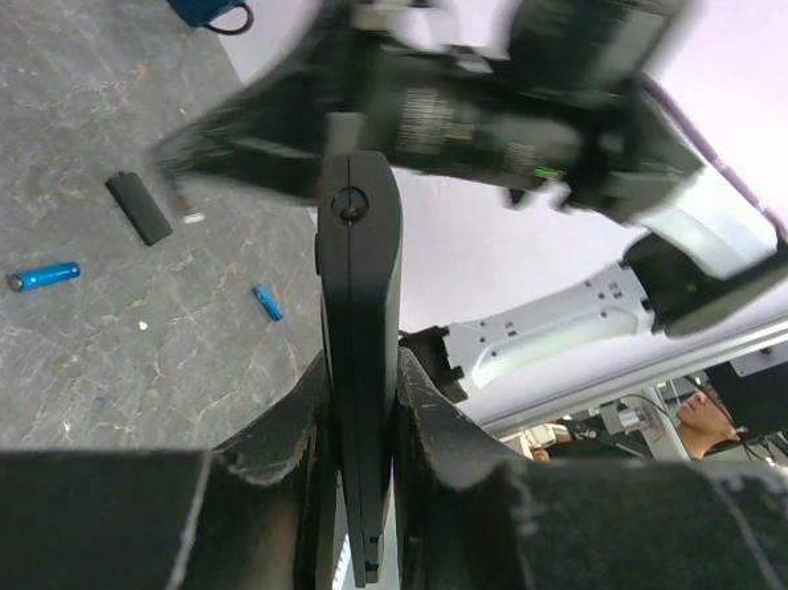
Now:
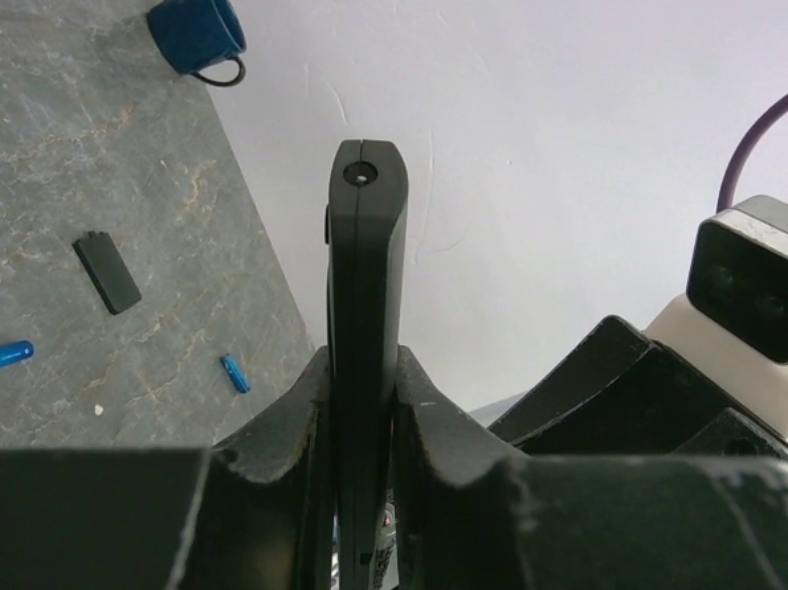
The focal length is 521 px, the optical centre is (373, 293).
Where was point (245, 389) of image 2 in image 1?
[279, 317]
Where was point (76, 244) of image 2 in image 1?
[108, 182]
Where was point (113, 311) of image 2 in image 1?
[148, 242]
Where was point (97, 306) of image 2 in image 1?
[133, 237]
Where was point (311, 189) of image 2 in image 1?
hidden
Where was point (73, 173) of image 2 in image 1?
[99, 121]
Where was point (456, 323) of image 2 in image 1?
[483, 251]
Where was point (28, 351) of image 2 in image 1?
[75, 270]
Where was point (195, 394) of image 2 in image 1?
[231, 319]
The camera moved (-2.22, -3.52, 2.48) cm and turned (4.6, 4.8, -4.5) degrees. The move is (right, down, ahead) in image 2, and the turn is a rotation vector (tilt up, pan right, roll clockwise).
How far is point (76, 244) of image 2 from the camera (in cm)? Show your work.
In image 1: (108, 182)
Lens distortion: small
Without the rotation = (108, 182) rotated by (-4.6, -4.8, 4.5) degrees = (64, 198)
Disparity in y = 198 − 244 = -46 px
Pixels from centre = 198 − 293 = -95 px
Depth = (focal length × move down − pixels from centre × move ahead) ÷ disparity = (521 × (-3.52) − (-95) × 2.48) ÷ (-46) = (-1833.92 − (-235.6)) ÷ (-46) = -1598.32 ÷ (-46) = 34.7 cm
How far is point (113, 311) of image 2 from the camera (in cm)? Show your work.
In image 1: (148, 242)
Lens distortion: small
Without the rotation = (148, 242) rotated by (-4.6, -4.8, 4.5) degrees = (99, 263)
Disparity in y = 263 − 311 = -48 px
Pixels from centre = 263 − 293 = -30 px
Depth = (focal length × move down − pixels from centre × move ahead) ÷ disparity = (521 × (-3.52) − (-30) × 2.48) ÷ (-48) = (-1833.92 − (-74.4)) ÷ (-48) = -1759.52 ÷ (-48) = 36.7 cm
